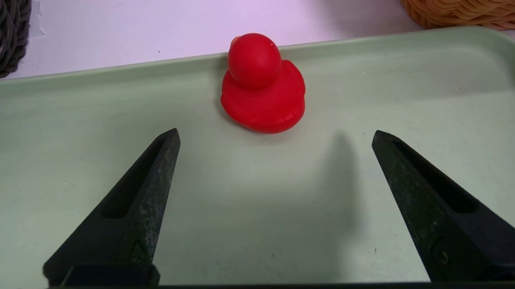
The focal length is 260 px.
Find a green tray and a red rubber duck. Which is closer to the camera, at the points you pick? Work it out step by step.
Green tray: at (80, 128), depth ≈ 15.9 cm
Red rubber duck: at (261, 88), depth ≈ 13.4 cm
Compare the depths: 13.4 < 15.9
Closer: red rubber duck
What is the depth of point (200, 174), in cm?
14.8
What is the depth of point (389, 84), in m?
0.16
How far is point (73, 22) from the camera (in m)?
0.18
